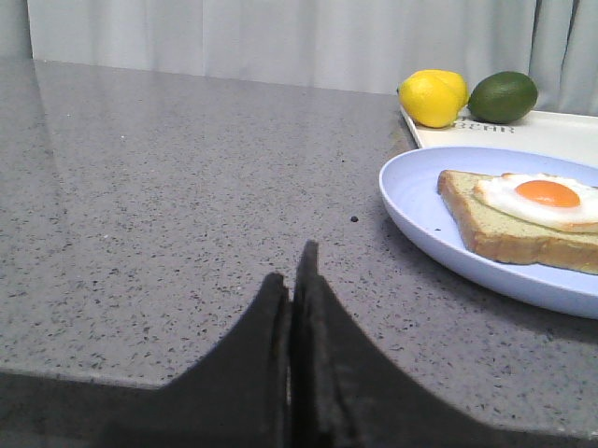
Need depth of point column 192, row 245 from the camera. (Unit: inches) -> Depth: 11.3 inches.
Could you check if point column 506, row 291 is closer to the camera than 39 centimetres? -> Yes.
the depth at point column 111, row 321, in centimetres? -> Point column 111, row 321 sits about 22.2 centimetres away.
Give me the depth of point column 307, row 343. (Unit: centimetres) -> I'd say 9.2 centimetres.
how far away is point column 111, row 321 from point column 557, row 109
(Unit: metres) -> approx 0.765 metres
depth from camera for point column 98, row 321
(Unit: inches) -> Its depth is about 8.7 inches.
